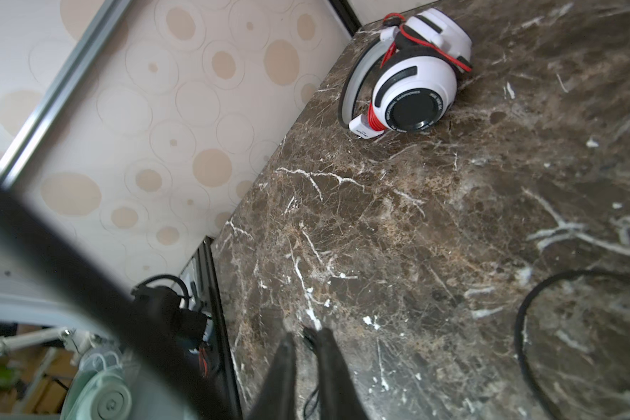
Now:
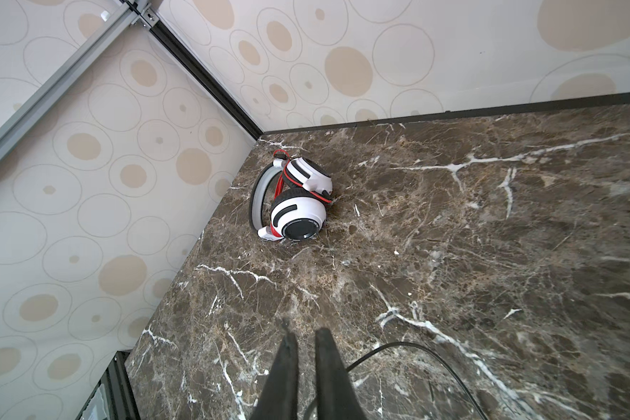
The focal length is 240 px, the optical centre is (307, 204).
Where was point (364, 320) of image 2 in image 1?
[503, 237]
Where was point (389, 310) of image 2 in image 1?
[562, 227]
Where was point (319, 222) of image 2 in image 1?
[444, 102]
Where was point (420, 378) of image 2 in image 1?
[624, 334]
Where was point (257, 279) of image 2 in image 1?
[340, 181]
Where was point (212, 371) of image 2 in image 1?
[284, 265]
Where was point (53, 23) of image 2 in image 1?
out of view
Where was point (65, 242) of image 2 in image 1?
[166, 125]
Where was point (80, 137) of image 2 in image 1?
[177, 12]
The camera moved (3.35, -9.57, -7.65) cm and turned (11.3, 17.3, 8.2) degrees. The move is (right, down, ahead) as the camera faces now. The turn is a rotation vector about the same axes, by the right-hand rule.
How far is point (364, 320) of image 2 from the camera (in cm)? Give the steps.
Same point in image 1: (503, 237)
Lens distortion: small, but non-square pixels can throw off triangulation
Depth ≈ 32.9 cm
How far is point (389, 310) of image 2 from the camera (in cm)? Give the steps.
Same point in image 1: (562, 227)
Lens distortion: small, but non-square pixels can throw off triangulation
Depth ≈ 31.7 cm
